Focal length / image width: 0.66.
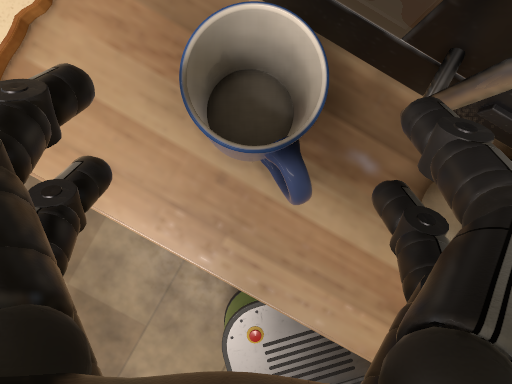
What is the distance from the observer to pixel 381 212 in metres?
0.14

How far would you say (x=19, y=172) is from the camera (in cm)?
8.1

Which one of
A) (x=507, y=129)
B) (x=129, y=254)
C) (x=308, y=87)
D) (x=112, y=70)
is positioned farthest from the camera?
(x=129, y=254)

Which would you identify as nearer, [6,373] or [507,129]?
[6,373]

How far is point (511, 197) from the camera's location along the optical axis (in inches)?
2.93

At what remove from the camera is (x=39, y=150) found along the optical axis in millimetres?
90

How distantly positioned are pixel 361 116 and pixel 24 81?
0.24m

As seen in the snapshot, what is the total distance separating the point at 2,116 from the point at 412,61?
23.3cm

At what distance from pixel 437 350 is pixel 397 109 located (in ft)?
0.88

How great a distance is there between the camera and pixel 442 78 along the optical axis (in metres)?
0.20

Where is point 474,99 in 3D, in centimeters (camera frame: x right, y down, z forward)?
(9.9, -4.2, 15.4)

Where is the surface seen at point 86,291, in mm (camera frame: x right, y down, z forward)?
(-578, 339, 1168)

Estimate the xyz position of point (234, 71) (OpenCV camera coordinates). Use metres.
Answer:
(-0.017, -0.094, 0.267)

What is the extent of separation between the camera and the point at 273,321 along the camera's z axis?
3.103 feet

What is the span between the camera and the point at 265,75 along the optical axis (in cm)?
26.9

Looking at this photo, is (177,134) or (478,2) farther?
(177,134)

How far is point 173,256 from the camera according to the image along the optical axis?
3.868 ft

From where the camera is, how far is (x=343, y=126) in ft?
0.92

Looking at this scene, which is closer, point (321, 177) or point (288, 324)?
point (321, 177)

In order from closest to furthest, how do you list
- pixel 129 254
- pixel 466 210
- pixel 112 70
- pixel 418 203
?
pixel 466 210 → pixel 418 203 → pixel 112 70 → pixel 129 254

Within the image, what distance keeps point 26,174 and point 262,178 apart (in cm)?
20.3

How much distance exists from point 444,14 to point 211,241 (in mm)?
212

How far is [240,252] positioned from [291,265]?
4.3cm
